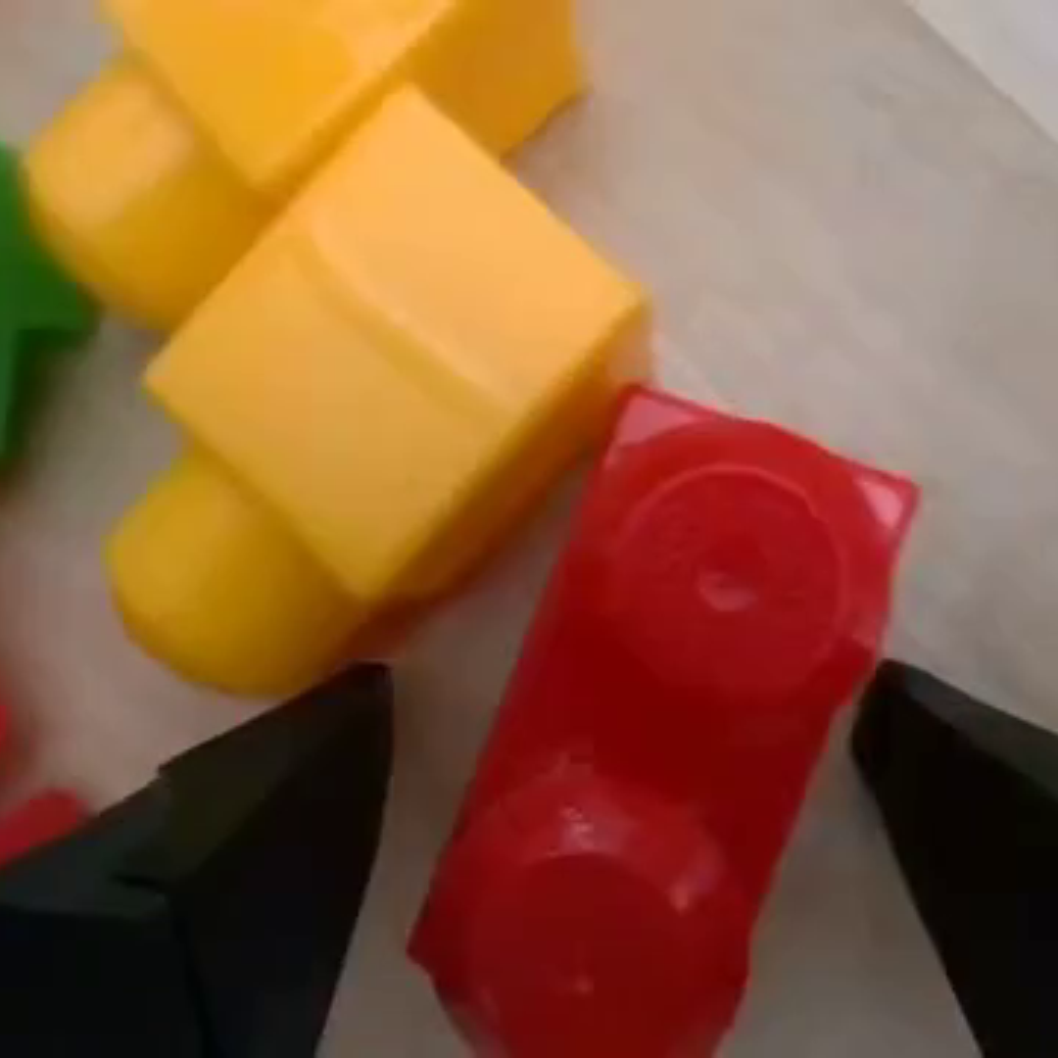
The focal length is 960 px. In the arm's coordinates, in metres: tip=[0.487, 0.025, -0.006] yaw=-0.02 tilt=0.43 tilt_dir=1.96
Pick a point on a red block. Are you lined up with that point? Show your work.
Red block: at (577, 880)
Spot straight below the gripper: (641, 695)
Offset right in the image ≈ -0.002 m
Offset up in the image ≈ -0.009 m
Image right, in the arm's axes = (cos(yaw), sin(yaw)) = (cos(-0.02), sin(-0.02)) = (1.000, -0.020)
Image up, in the arm's axes = (-sin(yaw), cos(yaw)) = (0.020, 1.000)
Move = offset right * image right + offset up * image up = -0.002 * (1.000, -0.020) + (-0.009) * (0.020, 1.000) = (-0.002, -0.009) m
Target = tip + move = (0.487, 0.025) + (-0.002, -0.009) = (0.485, 0.016) m
Length of the move = sqrt((-0.002)^2 + (-0.009)^2) = 0.009 m
Lined up (within 0.02 m)? 0.009 < 0.02, so yes
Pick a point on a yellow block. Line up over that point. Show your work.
Yellow block: at (389, 398)
Spot straight below the gripper: (641, 695)
Offset right in the image ≈ -0.019 m
Offset up in the image ≈ 0.029 m
Image right, in the arm's axes = (cos(yaw), sin(yaw)) = (cos(-0.02), sin(-0.02)) = (1.000, -0.020)
Image up, in the arm's axes = (-sin(yaw), cos(yaw)) = (0.020, 1.000)
Move = offset right * image right + offset up * image up = -0.019 * (1.000, -0.020) + 0.029 * (0.020, 1.000) = (-0.018, 0.029) m
Target = tip + move = (0.487, 0.025) + (-0.018, 0.029) = (0.469, 0.054) m
Length of the move = sqrt((-0.018)^2 + 0.029^2) = 0.034 m
Already lined up (within 0.02 m)? 0.034 >= 0.02, so no
